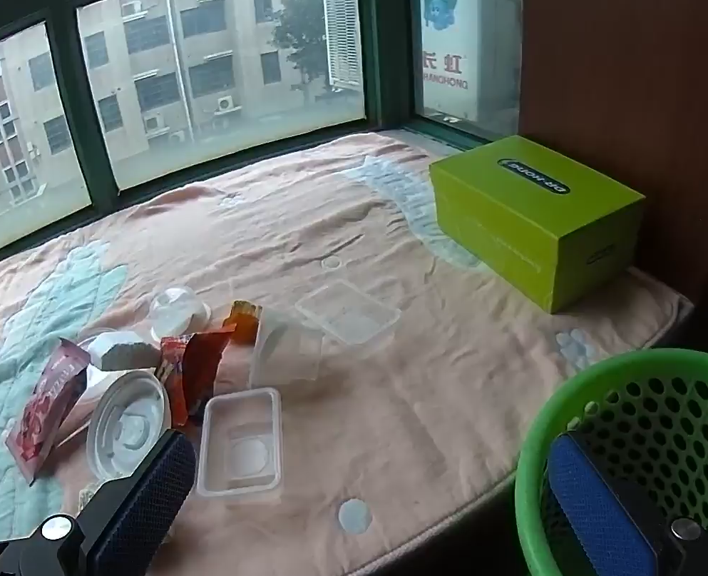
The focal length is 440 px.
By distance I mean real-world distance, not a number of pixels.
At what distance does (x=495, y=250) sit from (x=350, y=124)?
2.031ft

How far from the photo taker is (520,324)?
38.4cm

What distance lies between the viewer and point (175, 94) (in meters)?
0.733

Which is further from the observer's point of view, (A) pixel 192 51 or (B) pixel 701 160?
(A) pixel 192 51

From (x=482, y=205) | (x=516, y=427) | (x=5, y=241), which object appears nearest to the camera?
(x=516, y=427)

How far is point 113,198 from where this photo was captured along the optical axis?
739 millimetres

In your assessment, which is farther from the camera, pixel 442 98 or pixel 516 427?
pixel 442 98

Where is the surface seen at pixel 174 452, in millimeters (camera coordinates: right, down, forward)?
(-45, 40, 98)

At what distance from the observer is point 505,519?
0.269m

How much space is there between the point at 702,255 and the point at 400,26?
75.9 centimetres

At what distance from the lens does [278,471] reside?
0.952ft

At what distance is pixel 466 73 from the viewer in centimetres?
102.2

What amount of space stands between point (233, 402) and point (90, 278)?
376mm

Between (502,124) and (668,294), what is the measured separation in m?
0.841

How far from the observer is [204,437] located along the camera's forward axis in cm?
30.9

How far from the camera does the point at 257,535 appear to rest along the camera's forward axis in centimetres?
25.0

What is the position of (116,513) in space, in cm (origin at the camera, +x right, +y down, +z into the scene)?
(-4.9, 4.5, 7.1)

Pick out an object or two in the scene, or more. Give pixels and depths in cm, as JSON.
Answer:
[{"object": "lime-green cardboard box", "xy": [536, 218], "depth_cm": 36.9}, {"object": "green perforated plastic basket", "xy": [696, 492], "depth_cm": 29.2}]
